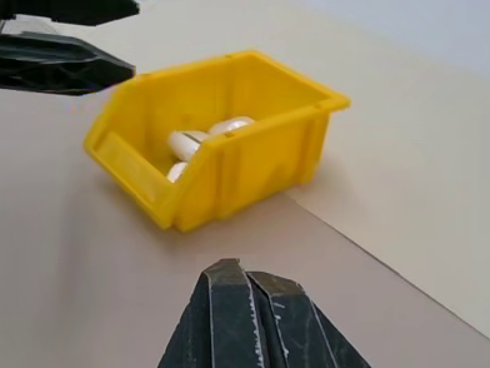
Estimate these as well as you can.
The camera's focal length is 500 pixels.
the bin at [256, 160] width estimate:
5 in
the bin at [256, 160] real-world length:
7 in
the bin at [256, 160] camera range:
14 in
